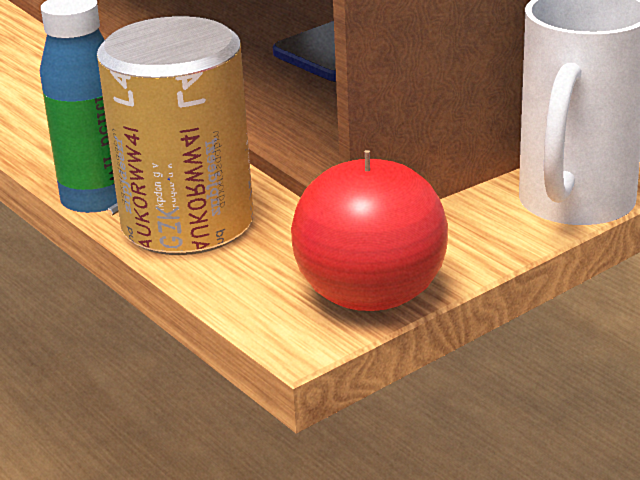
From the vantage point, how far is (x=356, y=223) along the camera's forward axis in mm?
627

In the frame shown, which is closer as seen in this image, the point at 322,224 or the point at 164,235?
the point at 322,224

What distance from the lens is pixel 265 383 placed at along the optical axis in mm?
641

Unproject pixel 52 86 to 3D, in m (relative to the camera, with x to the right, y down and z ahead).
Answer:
(-0.145, -0.083, 0.732)

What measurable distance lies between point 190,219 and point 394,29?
14.5 centimetres

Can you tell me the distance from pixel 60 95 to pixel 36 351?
1043 mm

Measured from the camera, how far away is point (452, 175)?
2.501ft

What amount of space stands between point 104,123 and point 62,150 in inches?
1.15

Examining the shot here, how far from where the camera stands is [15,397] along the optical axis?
1.645 metres

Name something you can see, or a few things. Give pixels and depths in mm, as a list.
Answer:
- can (177, 133): 683 mm

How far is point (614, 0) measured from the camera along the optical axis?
72.6cm

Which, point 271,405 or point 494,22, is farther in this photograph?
point 494,22

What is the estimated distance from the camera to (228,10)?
3.302 ft

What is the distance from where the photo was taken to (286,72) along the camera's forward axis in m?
0.903

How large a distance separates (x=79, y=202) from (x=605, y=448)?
91.4 centimetres

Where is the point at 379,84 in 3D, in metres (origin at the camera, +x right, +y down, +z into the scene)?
(0.031, -0.081, 0.703)

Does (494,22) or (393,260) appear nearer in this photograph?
(393,260)

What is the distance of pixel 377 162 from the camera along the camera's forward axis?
0.655m
